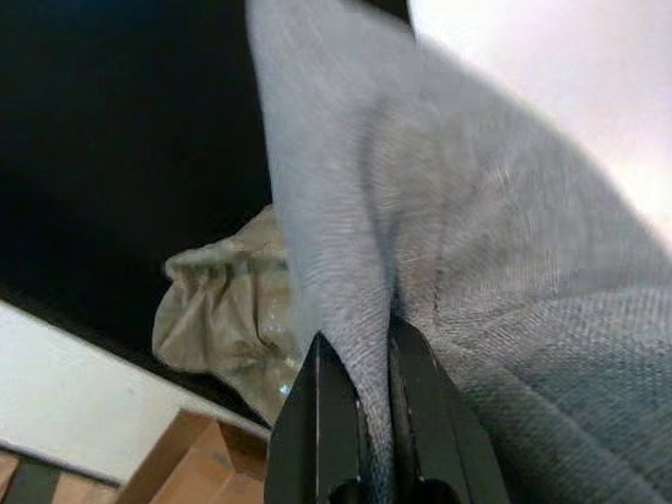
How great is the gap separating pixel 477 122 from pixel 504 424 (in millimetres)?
92

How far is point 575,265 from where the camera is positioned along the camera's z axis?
4.66 inches

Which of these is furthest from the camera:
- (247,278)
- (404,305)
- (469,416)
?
(247,278)

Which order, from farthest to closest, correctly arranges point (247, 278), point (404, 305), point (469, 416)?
point (247, 278) > point (404, 305) > point (469, 416)

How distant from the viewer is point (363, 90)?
0.129m

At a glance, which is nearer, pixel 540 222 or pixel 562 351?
pixel 562 351

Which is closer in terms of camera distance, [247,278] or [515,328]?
[515,328]

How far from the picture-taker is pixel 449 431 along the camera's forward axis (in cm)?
7.1

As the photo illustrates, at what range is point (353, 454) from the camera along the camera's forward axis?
6.8cm

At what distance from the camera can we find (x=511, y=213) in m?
0.129

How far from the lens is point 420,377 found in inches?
3.11

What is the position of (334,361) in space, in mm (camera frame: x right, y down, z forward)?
(0, 18, 82)

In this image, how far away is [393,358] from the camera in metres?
0.083

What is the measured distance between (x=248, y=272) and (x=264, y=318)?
64mm

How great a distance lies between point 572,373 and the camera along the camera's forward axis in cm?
8.6

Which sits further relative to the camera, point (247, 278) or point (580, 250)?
point (247, 278)

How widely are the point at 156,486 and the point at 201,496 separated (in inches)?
4.21

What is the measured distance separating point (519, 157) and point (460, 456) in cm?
10.0

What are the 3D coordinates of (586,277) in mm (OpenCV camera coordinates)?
(57, 6, 115)

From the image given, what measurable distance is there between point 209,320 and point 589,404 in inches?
24.37

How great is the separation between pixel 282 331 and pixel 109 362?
41.5cm

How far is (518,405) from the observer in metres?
0.086

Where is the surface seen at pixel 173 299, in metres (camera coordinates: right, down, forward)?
(-0.227, 0.066, 0.682)
